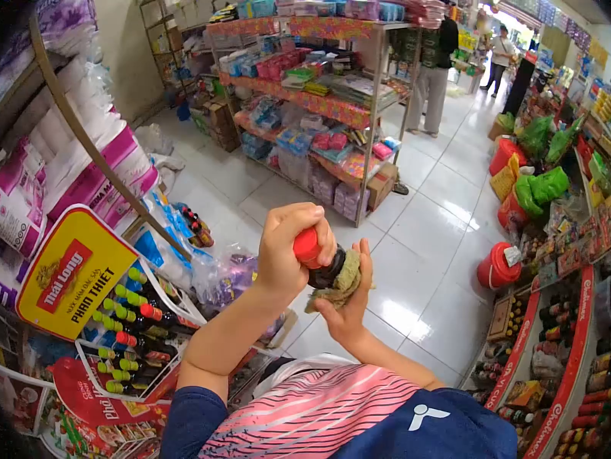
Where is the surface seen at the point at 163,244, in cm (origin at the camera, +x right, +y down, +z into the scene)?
(-46.1, 4.7, 65.9)

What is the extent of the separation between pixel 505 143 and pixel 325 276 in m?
2.228

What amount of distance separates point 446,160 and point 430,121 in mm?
418

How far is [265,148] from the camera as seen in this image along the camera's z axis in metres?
1.768

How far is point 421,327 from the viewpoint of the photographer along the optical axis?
3.791 feet

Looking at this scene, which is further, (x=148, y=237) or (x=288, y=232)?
(x=148, y=237)

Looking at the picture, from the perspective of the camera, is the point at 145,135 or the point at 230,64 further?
the point at 145,135

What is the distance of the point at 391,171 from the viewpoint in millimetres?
1350

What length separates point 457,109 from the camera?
2.130 meters

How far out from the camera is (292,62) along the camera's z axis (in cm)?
95.6

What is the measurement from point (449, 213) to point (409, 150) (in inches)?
26.30

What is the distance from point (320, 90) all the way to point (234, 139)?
112.0 centimetres

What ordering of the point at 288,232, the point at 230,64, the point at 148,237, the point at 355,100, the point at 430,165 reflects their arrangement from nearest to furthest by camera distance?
the point at 288,232 < the point at 148,237 < the point at 355,100 < the point at 230,64 < the point at 430,165

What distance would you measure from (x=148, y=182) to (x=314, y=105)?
78.7cm

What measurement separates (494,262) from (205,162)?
7.609 feet

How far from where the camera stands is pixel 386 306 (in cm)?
127.5

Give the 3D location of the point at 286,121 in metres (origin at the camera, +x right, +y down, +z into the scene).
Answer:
(-0.115, -0.619, 1.252)

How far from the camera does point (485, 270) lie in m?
1.080

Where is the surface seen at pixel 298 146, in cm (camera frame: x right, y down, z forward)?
(-4.4, -46.6, 126.6)

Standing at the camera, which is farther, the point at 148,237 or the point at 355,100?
the point at 355,100

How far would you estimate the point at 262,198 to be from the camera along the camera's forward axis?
177.1 cm

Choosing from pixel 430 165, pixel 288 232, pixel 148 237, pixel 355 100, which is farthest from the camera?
pixel 430 165

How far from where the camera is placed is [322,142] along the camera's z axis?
1.205 metres
